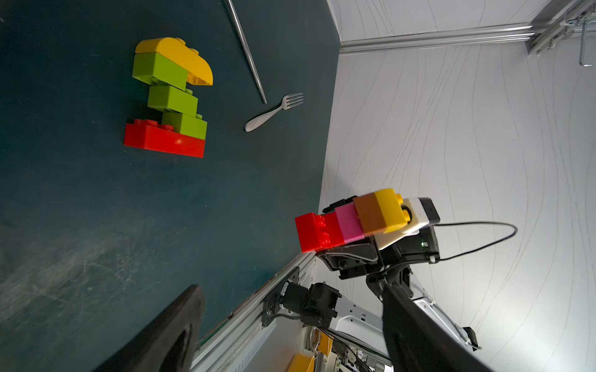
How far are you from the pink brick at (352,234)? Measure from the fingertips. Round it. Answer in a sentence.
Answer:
From the fingertips, the distance to the pink brick at (352,234) comes to 13 centimetres.
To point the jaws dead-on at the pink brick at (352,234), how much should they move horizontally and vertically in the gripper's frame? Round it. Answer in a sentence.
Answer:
The in-plane displacement from the gripper axis to the pink brick at (352,234) amounts to 6 centimetres to the right and 5 centimetres down.
